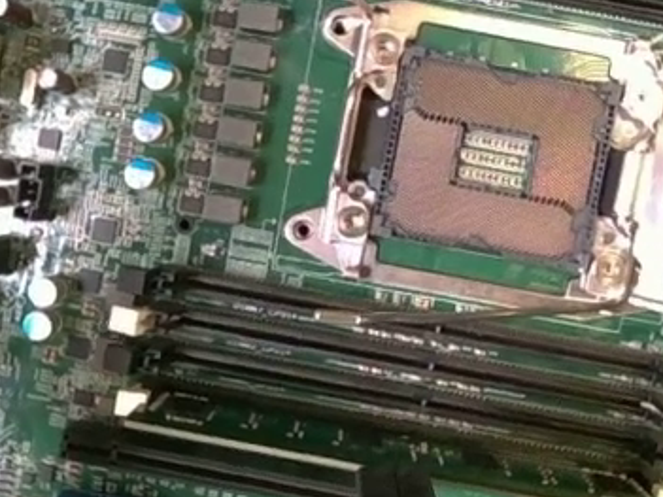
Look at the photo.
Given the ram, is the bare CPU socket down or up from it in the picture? up
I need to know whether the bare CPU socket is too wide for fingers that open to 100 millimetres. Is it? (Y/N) N
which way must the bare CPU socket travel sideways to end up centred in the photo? left
